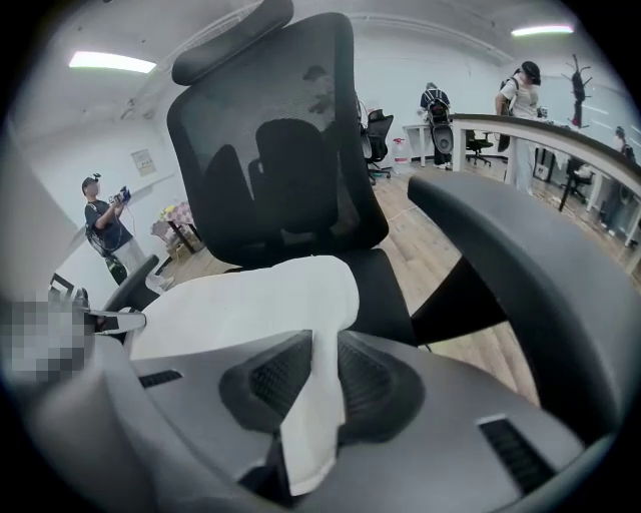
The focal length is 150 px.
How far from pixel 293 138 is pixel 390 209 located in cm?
130.9

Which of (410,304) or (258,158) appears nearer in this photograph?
(258,158)

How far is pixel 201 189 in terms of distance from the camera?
0.961 feet

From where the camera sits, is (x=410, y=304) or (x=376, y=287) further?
(x=410, y=304)

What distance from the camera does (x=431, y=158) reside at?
8.159 ft

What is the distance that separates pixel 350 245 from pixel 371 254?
5.2 centimetres

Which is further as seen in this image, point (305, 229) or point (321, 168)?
point (305, 229)

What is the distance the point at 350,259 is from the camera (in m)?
0.319

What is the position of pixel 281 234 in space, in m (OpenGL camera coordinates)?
(-0.094, 0.051, -0.330)

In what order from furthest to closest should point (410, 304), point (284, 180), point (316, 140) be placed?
point (410, 304) > point (284, 180) > point (316, 140)

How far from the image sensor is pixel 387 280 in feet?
0.847

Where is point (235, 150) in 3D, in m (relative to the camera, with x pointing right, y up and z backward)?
(-0.180, 0.219, -0.247)

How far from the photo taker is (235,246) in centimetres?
36.6

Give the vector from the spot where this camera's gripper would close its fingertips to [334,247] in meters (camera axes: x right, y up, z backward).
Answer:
(0.030, 0.075, -0.236)

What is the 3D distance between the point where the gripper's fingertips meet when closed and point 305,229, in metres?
0.240

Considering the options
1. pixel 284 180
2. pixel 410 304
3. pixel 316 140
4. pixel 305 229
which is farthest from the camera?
pixel 410 304

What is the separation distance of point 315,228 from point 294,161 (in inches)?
5.40

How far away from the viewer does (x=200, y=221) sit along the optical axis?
1.087 ft

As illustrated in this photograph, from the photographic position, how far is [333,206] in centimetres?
28.1

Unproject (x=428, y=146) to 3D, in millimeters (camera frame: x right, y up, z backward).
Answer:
(2120, 2258, -2309)

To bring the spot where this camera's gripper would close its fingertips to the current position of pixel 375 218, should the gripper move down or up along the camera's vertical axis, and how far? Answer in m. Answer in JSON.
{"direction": "up", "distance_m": 0.130}

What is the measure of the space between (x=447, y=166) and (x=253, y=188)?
3.108 m

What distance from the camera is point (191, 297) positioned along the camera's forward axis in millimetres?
180

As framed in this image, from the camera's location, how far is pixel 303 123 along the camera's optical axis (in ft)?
0.700

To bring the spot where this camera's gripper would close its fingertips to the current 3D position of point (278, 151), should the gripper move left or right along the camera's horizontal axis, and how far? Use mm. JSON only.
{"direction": "left", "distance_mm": 76}

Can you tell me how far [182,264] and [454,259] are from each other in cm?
307.6

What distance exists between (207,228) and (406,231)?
45.47 inches
